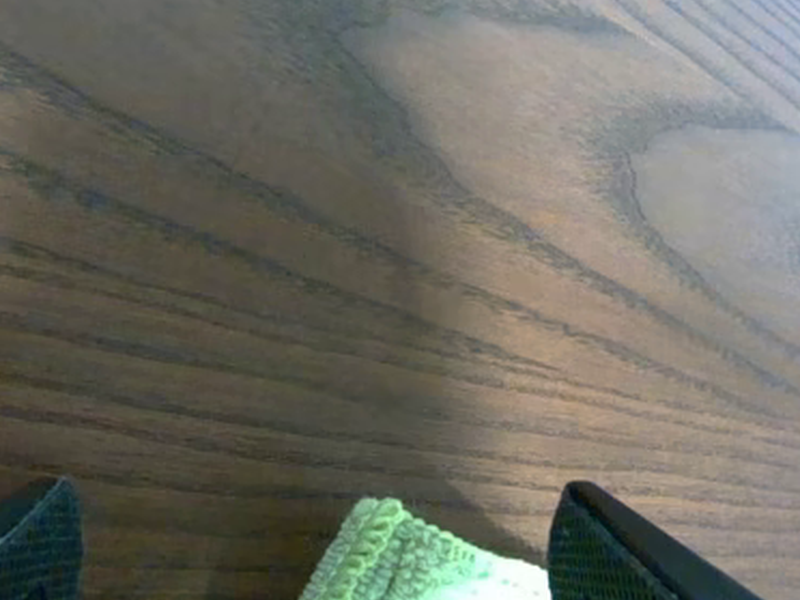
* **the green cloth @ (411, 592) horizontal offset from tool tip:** 1.9 cm right
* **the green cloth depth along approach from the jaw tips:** 1.2 cm
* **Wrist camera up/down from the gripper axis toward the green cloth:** down
